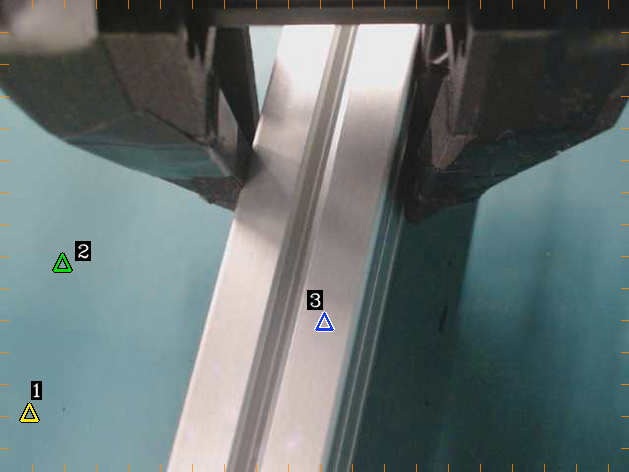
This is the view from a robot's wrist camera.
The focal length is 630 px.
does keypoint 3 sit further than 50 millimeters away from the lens Yes
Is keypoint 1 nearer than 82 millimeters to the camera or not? No
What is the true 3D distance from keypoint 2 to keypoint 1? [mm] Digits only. 45
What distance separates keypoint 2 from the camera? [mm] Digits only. 192
